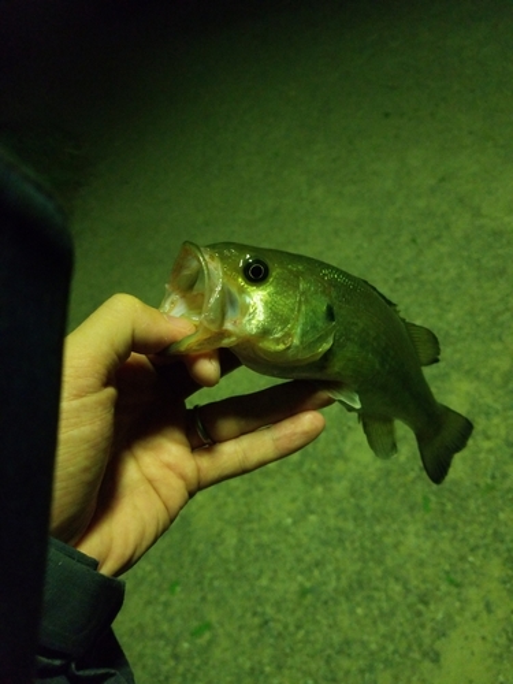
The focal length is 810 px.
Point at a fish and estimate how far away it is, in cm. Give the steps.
Position in the image: (316, 338)
Edges: (177, 256), (472, 428)
Size in the image = sqrt((472 - 177)^2 + (428 - 256)^2) = 341 px
Physical size ≈ 17.0 cm
Depth = focal length * physical size / size in the image = 810 * 17.0 / 341 = 40.4 cm
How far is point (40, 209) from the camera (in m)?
0.225
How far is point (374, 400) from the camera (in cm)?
44.4
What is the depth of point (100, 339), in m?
0.379
